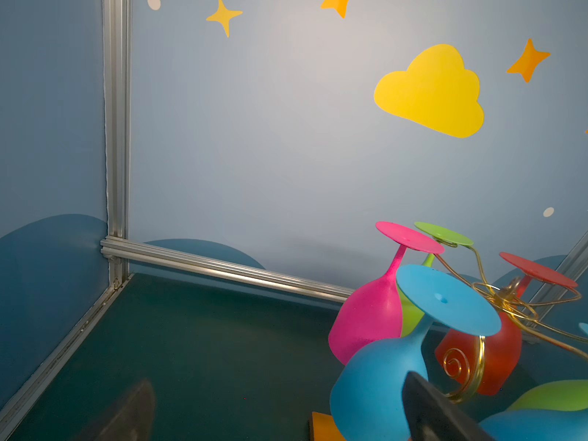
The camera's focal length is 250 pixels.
Operator: depth of the surface at <418, 31>
Answer in a sentence.
Robot: The z-distance from the camera to the surface at <418, 31> is 50.6 cm.
Operator: Tell me the distance between the surface at <540, 21> and the surface at <124, 216>. Answer in a sentence.
Robot: The estimated distance from the surface at <124, 216> to the surface at <540, 21> is 88.8 cm.
Operator: Determine whether the surface at <83, 401> or the surface at <544, 206> is closer to the camera. Answer in a sentence.
Robot: In the depth comparison of the surface at <83, 401> and the surface at <544, 206>, the closer one is the surface at <83, 401>.
